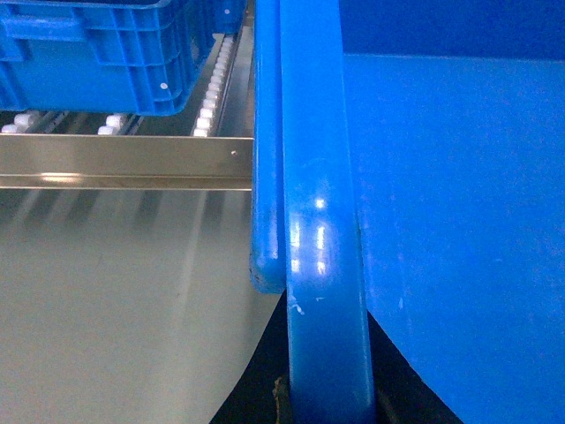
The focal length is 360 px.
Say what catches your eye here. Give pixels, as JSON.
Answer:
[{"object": "metal rail", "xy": [124, 163]}]

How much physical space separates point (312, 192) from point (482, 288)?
20.0 centimetres

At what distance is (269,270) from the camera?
7.4 cm

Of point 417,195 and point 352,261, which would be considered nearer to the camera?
point 352,261

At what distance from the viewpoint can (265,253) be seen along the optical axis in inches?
2.95

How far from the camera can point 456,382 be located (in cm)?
20.7

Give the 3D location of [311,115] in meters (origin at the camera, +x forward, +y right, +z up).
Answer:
(0.079, 0.004, 0.023)

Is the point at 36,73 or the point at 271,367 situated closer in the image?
the point at 271,367

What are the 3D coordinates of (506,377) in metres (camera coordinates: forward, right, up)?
(0.213, 0.129, -0.095)

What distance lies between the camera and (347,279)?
0.228ft

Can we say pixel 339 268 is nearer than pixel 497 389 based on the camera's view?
Yes

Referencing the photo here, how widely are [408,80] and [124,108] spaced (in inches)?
19.13

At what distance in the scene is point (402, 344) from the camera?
19.9cm

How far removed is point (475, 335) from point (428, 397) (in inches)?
7.25

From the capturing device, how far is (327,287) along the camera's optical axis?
0.07 meters

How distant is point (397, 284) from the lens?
0.23 meters

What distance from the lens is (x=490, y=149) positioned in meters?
0.26

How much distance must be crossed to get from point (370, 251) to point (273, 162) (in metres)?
0.16
